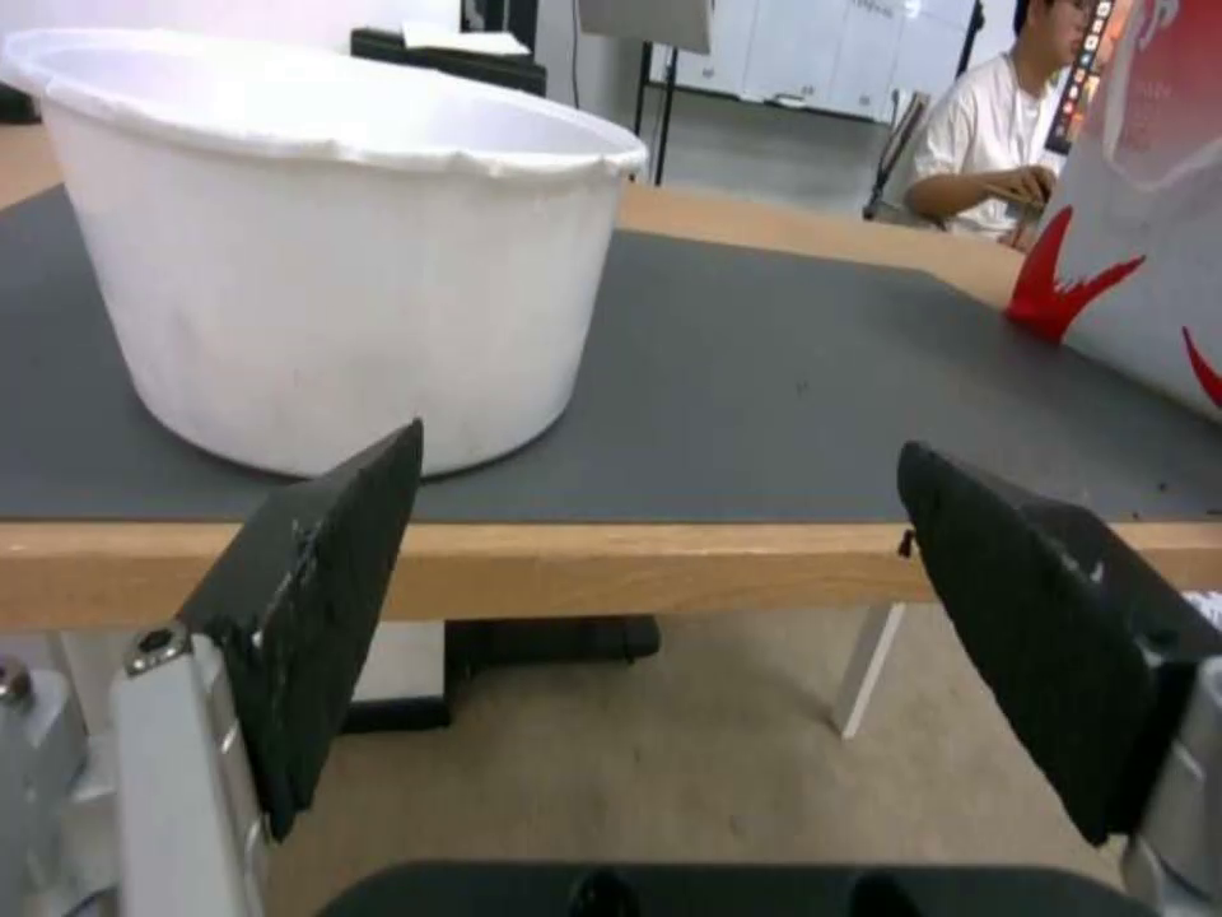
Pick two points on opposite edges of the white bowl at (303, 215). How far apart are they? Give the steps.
Actual span ~ 19.4 cm
Opposite edges: (257, 465), (333, 54)
Span in the image = sqrt((333 - 257)**2 + (465 - 54)**2) = 418 px
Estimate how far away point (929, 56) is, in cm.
320.2
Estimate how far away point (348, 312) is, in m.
0.210
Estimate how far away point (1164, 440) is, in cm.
40.6
